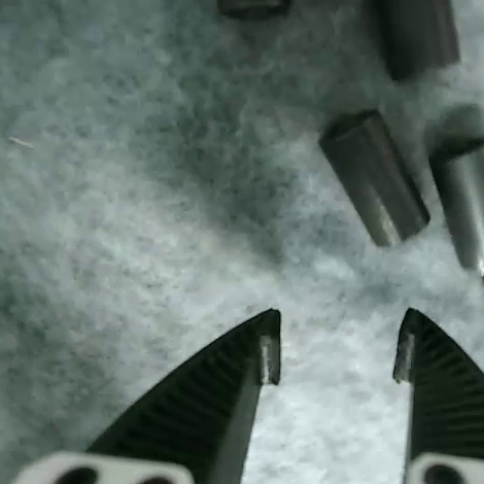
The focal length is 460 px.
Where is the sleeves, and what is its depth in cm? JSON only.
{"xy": [374, 191], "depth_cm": 12.5}
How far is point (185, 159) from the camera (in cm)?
12.8
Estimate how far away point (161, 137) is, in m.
0.126
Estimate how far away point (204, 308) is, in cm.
14.3
